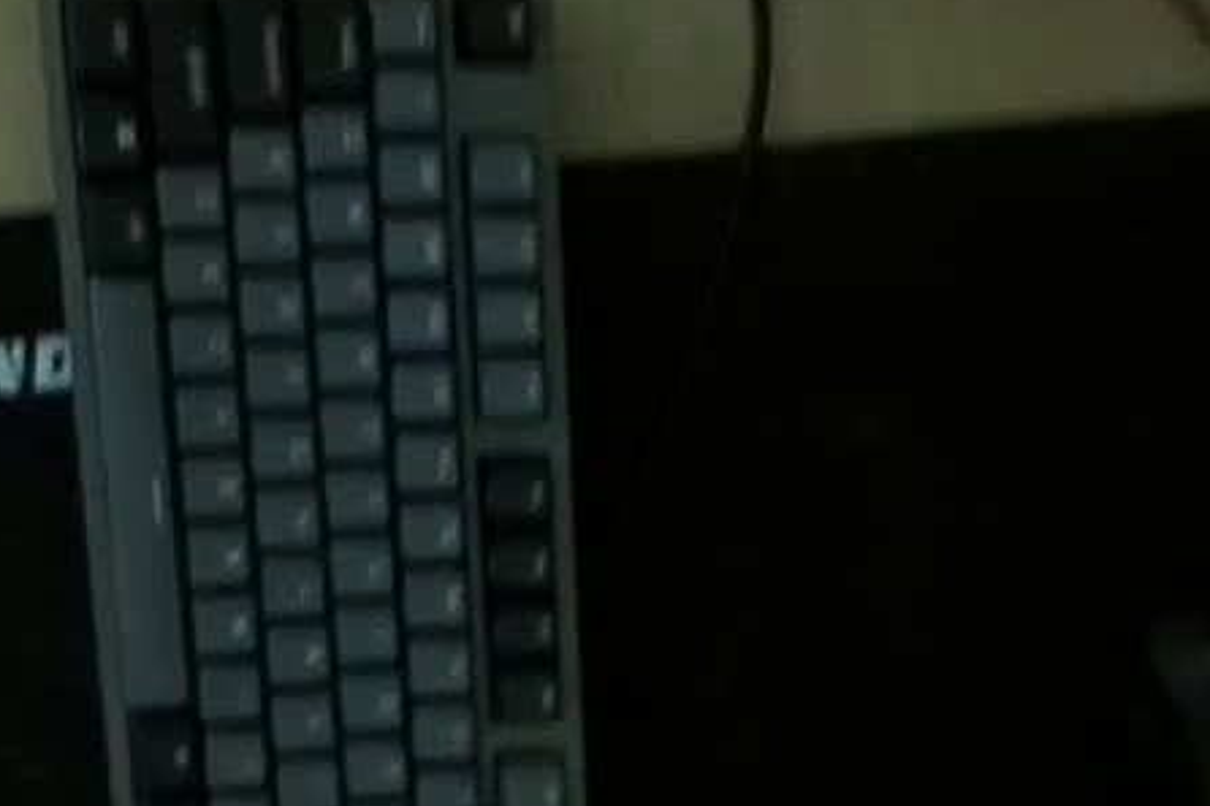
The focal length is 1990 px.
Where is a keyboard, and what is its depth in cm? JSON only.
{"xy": [302, 120], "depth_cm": 51.3}
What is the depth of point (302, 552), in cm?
53.6
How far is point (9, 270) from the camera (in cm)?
53.2
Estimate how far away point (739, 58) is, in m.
0.559
